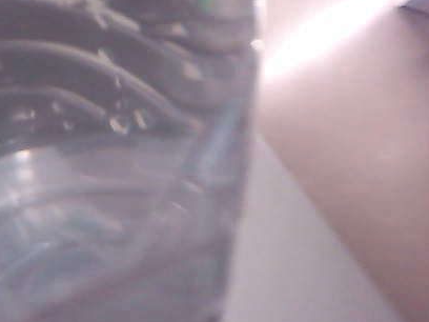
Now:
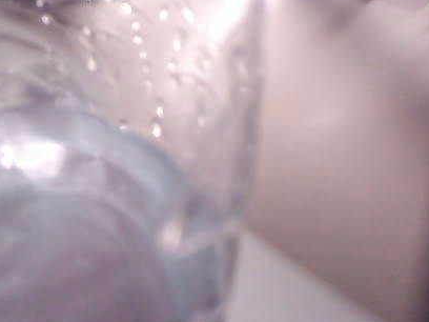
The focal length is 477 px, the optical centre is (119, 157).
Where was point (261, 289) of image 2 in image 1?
[322, 271]
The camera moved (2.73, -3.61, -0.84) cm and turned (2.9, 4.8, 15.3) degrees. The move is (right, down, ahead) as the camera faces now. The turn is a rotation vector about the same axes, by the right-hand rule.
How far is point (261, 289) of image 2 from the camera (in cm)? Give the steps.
In image 1: (322, 271)
Lens distortion: small
With the camera's turn undone = (322, 271) rotated by (-2.9, -4.8, -15.3) degrees = (304, 241)
Parallax in y = 241 - 289 = -48 px
Pixels from centre = 241 - 157 = 84 px
Depth = (focal length · move down - pixels from centre · move ahead) / parallax = (477 · (-3.61) - 84 · (-0.84)) / (-48) = (-1721.97 - (-70.56)) / (-48) = -1651.41 / (-48) = 34.4 cm
